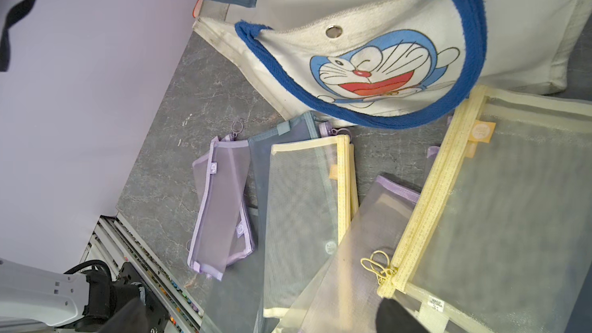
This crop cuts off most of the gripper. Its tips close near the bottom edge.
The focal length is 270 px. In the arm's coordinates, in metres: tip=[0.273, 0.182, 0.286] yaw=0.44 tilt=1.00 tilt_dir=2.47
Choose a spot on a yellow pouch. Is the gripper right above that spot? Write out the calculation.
Yellow pouch: at (522, 213)
Where the gripper would land: (394, 297)
Gap right in the picture ≈ 0.118 m
Gap up in the picture ≈ 0.067 m
Picture right, in the arm's axes = (cos(yaw), sin(yaw)) = (cos(0.44), sin(0.44)) = (0.905, 0.426)
Picture up, in the arm's axes = (-sin(yaw), cos(yaw)) = (-0.426, 0.905)
Move = gap right * picture right + gap up * picture up = 0.118 * (0.905, 0.426) + 0.067 * (-0.426, 0.905) = (0.078, 0.111) m
Goal = tip + move = (0.273, 0.182) + (0.078, 0.111) = (0.351, 0.293) m
Distance to move = sqrt(0.078^2 + 0.111^2) = 0.136 m
Lined up (within 0.02 m)? 0.136 >= 0.02, so no
